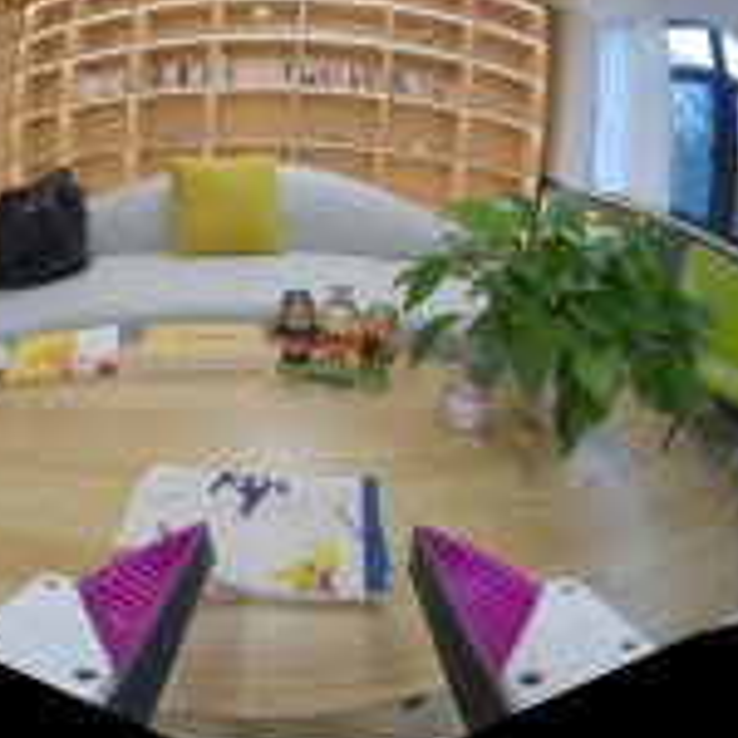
Input: Find which of the spot at pixel (253, 7) and the spot at pixel (174, 435) lies farther from the camera. Tell me briefly.
Output: The farther one is the spot at pixel (253, 7).
Input: The spot at pixel (405, 228) further away than the spot at pixel (189, 66)?
Output: no
Input: Could you estimate how far the spot at pixel (277, 656) is from the camera? Tell me briefly.
Output: I'd estimate 0.28 m.
Input: which one closer to camera, the spot at pixel (258, 263) or the spot at pixel (583, 115)? Tell me briefly.
Output: I'd say the spot at pixel (258, 263).
